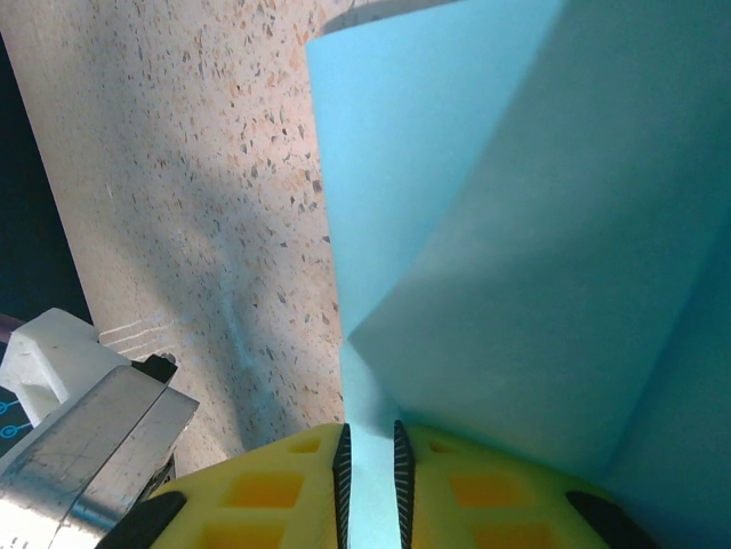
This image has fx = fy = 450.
<question>What depth does the camera see the spot at pixel (186, 211) at? I need it in centimeters. Leave out the unit.</question>
<answer>16.9</answer>
<question>Which one is closer up, the spot at pixel (195, 245) or the spot at pixel (40, 149)?</question>
<answer>spot at pixel (195, 245)</answer>
<question>Estimate the camera's range to the spot at pixel (463, 445). I need it in centimeters. Leave out the unit.</question>
<answer>7.8</answer>
